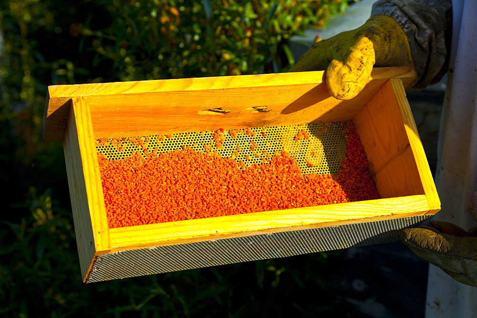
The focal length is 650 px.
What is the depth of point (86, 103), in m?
0.60
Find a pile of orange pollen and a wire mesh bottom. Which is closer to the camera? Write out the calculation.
Pile of orange pollen: pixel (222, 182), depth ≈ 68.8 cm
Wire mesh bottom: pixel (244, 248), depth ≈ 62.1 cm
Compare the depths: 62.1 < 68.8
Closer: wire mesh bottom
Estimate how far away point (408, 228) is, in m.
0.66
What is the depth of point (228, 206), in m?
0.67
